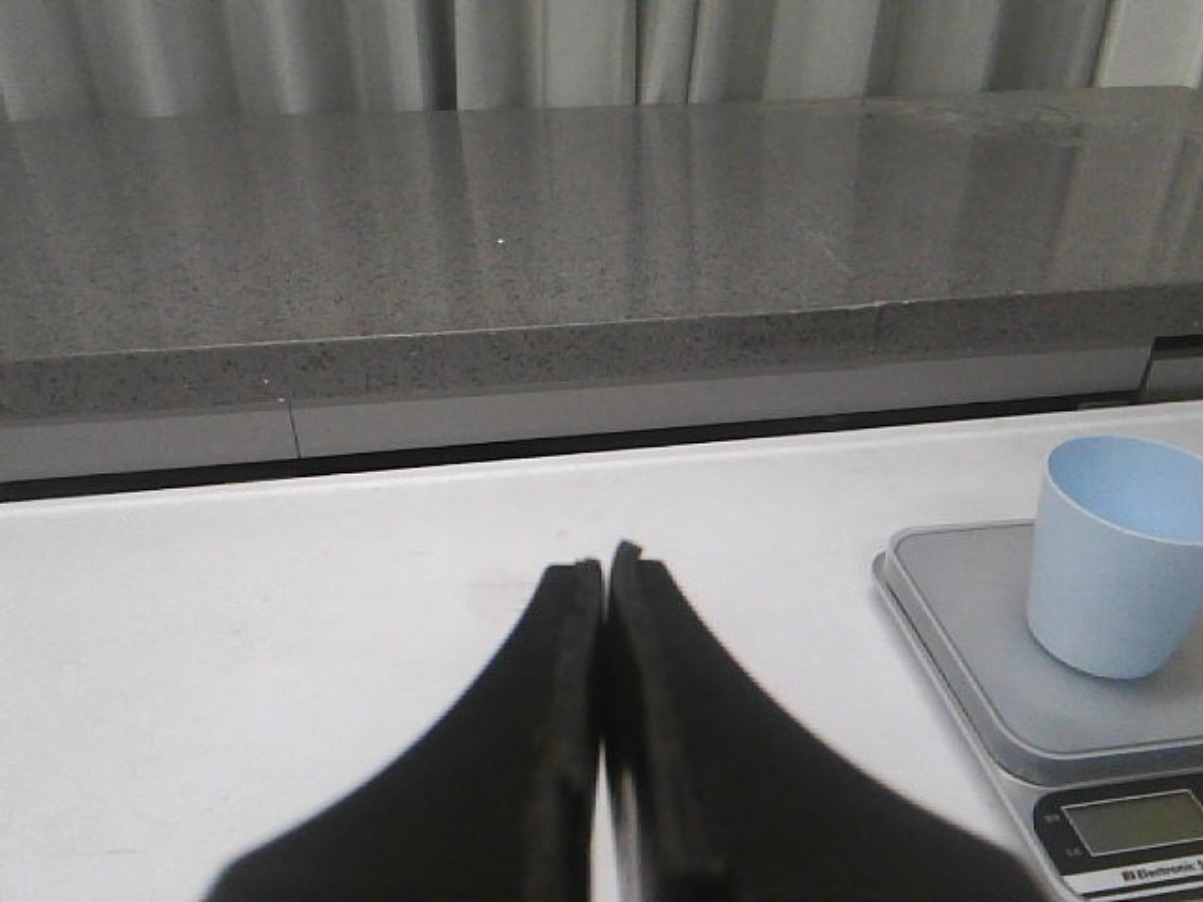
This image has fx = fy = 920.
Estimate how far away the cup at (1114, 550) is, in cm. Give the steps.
True size ≈ 10.0 cm
Edges: (1114, 436), (1114, 677)
Size in the image = 677 − 436 = 241 px
Depth = focal length × true size ÷ size in the image = 920 × 10.0 ÷ 241 = 38.2 cm
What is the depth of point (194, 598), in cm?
48.9
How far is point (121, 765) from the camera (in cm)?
39.8
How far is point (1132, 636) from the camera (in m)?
0.37
